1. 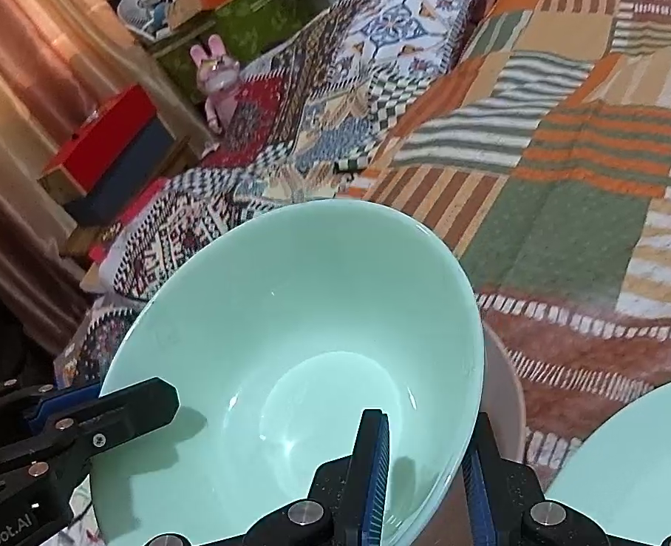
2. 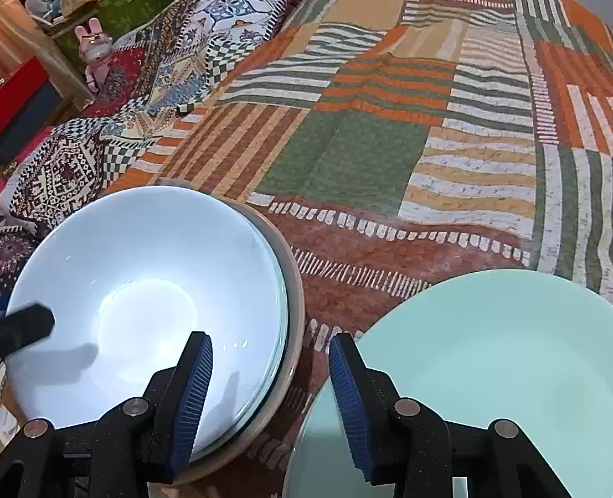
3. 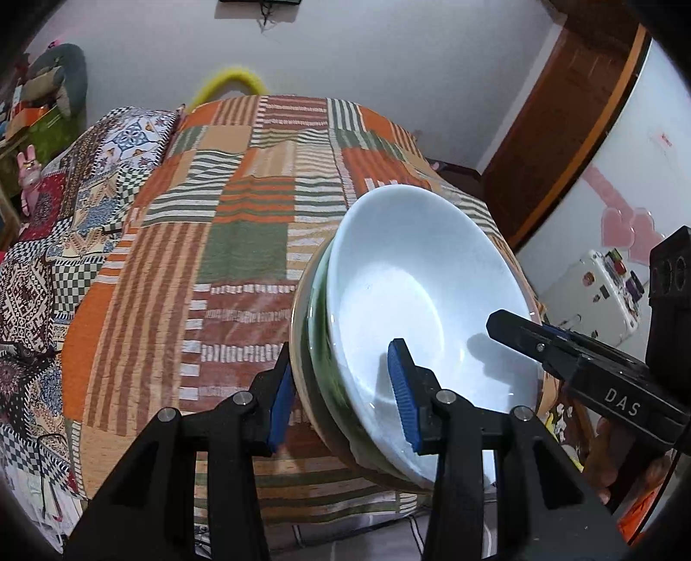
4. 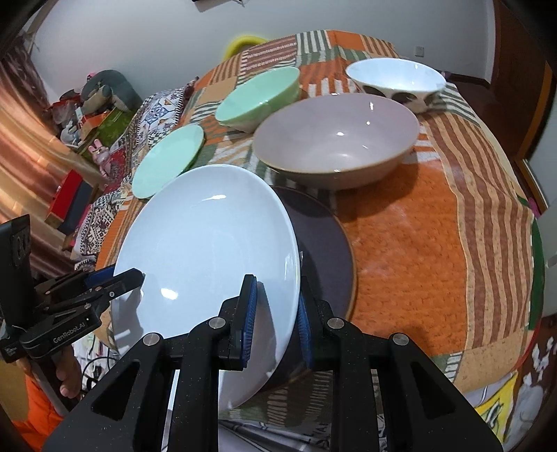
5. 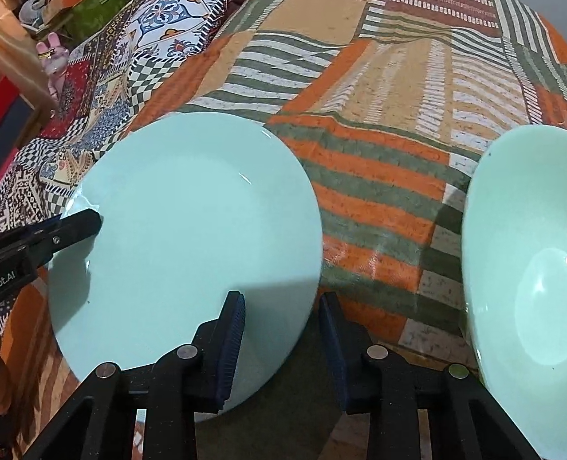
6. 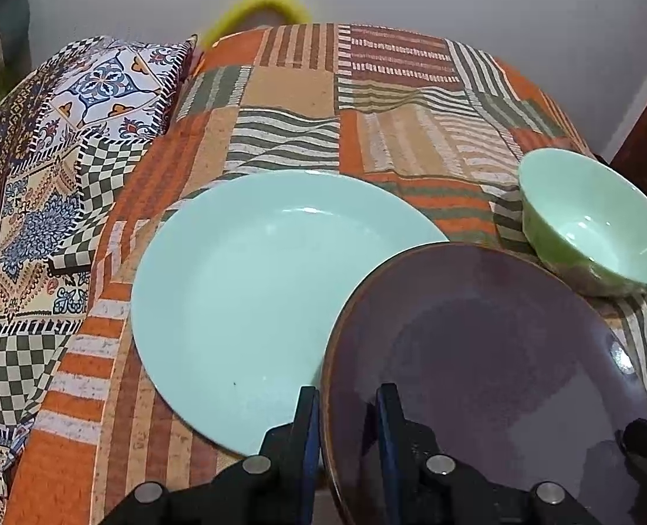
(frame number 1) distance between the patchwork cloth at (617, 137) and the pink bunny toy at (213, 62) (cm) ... 82.0
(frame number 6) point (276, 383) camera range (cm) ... 16.2
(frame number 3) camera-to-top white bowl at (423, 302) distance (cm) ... 15.8
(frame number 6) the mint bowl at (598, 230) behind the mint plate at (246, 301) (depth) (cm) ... 5.2
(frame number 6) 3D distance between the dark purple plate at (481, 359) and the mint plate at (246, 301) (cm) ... 12.3
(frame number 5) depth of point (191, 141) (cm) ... 15.9
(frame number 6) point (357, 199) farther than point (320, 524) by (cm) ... 11.5
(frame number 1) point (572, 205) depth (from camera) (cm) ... 27.0
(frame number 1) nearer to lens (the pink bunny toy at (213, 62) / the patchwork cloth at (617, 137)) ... patchwork cloth
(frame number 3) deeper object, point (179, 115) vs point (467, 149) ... point (467, 149)
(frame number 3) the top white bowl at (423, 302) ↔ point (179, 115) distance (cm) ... 80.8
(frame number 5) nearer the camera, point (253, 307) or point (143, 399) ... point (143, 399)
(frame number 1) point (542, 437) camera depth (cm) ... 18.8
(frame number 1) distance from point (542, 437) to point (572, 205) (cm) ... 16.0
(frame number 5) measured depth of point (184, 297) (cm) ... 13.2
